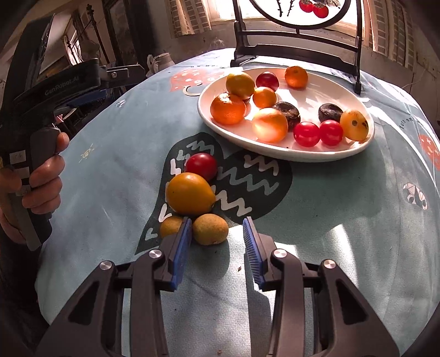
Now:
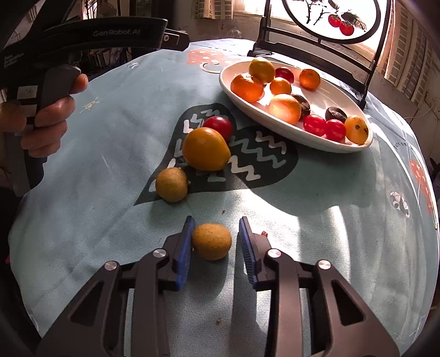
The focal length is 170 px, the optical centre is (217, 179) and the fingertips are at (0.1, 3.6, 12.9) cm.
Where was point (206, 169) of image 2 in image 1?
[194, 214]
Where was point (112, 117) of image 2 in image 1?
[106, 165]
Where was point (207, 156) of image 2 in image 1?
[192, 201]
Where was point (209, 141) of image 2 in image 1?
[191, 186]
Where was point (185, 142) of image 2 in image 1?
[169, 190]
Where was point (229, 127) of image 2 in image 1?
[212, 162]
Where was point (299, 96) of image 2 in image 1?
[285, 103]
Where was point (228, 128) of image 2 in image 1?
[211, 163]
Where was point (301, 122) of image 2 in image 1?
[291, 132]
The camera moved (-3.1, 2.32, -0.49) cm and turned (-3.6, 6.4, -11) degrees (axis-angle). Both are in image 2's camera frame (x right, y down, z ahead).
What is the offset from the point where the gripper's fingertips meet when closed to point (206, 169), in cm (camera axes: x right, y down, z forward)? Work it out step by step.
Match in image 1: (194, 214)
Lens distortion: small
With the camera's turn undone = (194, 214) rotated by (3.6, -6.4, 11) degrees = (169, 197)
Disparity in x = 169 - 206 = -37 px
Pixels from centre = 169 - 217 = -48 px
Depth = (focal length * move right - pixels from centre * move ahead) / disparity = (170 * (-3.1) - (-48) * (-0.49)) / (-37) = (-527 - 23.52) / (-37) = -550.52 / (-37) = 14.9 cm
Right of the camera = (x - centre x) * depth / focal length = (206 - 217) * 14.9 / 170 = -1.0 cm
Down from the camera = (y - centre y) * depth / focal length = (169 - 179) * 14.9 / 170 = -0.9 cm
Offset = (right, down, depth) - fingertips = (-1.0, -0.9, 14.9) - (0.1, 3.6, 12.9) = (-1.1, -4.5, 2.0) cm
Between the fingers? no
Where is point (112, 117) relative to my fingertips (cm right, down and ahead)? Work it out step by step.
Match in image 1: (106, 165)
Lens distortion: large, but it has little effect on this depth
With the camera's turn undone = (106, 165) rotated by (3.6, -6.4, 11) degrees = (82, 128)
Disparity in x = 82 - 112 = -30 px
Pixels from centre = 82 - 217 = -135 px
Depth = (focal length * move right - pixels from centre * move ahead) / disparity = (170 * (-3.1) - (-135) * (-0.49)) / (-30) = (-527 - 66.15) / (-30) = -593.15 / (-30) = 19.8 cm
Right of the camera ≈ -15.3 cm
Down from the camera ≈ -9.0 cm
Offset = (right, down, depth) - fingertips = (-15.3, -9.0, 19.8) - (0.1, 3.6, 12.9) = (-15.4, -12.6, 6.9) cm
Between the fingers? no
